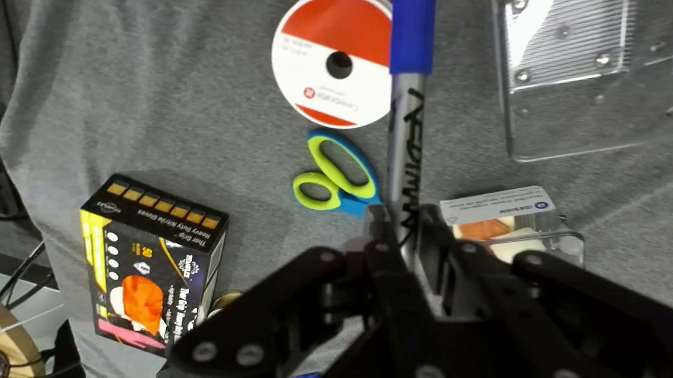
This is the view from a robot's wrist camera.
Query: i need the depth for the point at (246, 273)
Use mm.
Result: Its depth is about 476 mm.
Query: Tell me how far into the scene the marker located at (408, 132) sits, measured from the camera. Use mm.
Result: Roughly 148 mm from the viewpoint.
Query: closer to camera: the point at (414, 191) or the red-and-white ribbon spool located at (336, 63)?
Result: The point at (414, 191) is in front.
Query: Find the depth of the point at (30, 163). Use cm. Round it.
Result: The point at (30, 163) sits about 42 cm away.
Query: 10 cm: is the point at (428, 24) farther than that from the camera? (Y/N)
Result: Y
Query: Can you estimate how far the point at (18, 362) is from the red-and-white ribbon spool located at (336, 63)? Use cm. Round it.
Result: 83 cm or so.
